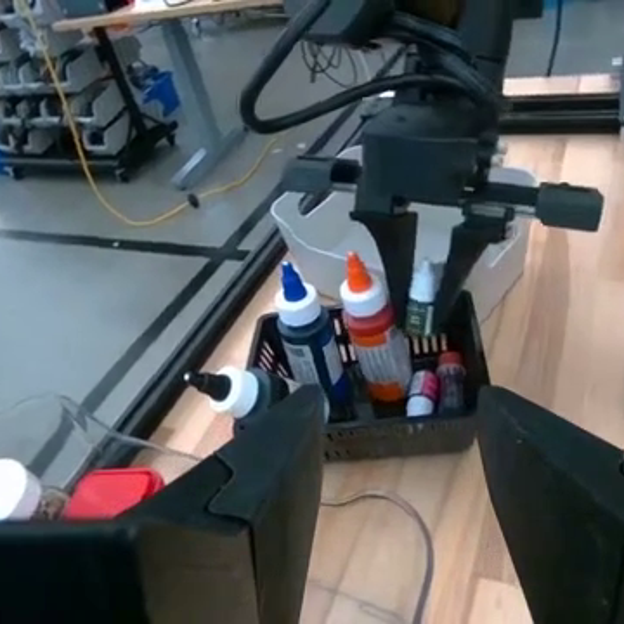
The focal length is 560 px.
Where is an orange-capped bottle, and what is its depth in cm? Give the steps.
Pixel: (380, 344)
Endpoints: (350, 335), (395, 320)
Size in pixels = √((395 - 350)² + (335 - 320)²) = 47 px
Actual size ≈ 3.0 cm
Depth = focal length × actual size / size in pixels = 560 × 3.0 / 47 = 35.7 cm
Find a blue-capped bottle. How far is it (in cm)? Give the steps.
Pixel: (311, 349)
Endpoints: (282, 342), (332, 327)
Size in pixels = √((332 - 282)² + (342 - 327)²) = 52 px
Actual size ≈ 3.3 cm
Depth = focal length × actual size / size in pixels = 560 × 3.3 / 52 = 35.5 cm
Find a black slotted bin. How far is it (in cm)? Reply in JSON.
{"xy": [373, 432], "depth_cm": 34.3}
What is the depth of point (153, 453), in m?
0.405
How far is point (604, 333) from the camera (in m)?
0.414
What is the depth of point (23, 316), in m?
2.130
